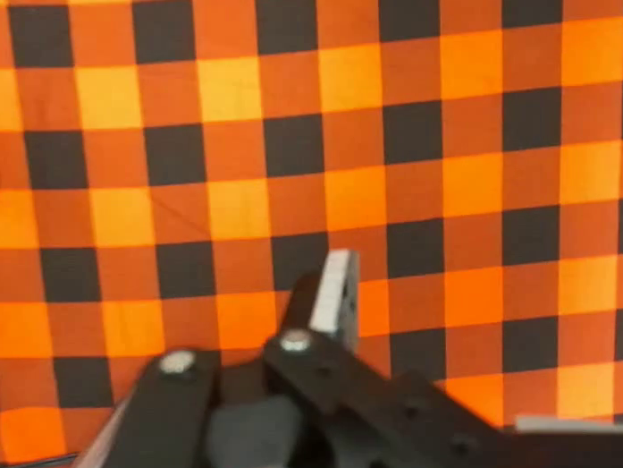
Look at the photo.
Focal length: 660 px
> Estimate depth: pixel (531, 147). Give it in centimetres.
42.5
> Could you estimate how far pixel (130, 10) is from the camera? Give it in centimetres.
44.7
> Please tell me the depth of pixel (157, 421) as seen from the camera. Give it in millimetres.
102
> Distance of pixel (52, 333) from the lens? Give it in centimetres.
50.4
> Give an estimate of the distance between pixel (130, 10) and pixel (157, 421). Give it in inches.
15.7
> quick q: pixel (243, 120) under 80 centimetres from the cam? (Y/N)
Y
